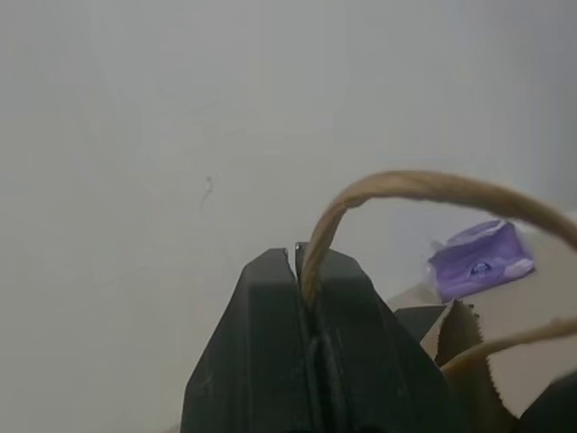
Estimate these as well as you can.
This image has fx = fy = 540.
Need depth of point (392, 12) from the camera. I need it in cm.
85.7 cm
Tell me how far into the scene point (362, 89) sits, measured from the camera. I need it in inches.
32.5 in
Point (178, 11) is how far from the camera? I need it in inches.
29.7 in
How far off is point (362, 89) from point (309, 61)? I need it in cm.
9.2 cm
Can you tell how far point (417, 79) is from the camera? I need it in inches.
33.9 in
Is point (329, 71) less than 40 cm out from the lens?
no
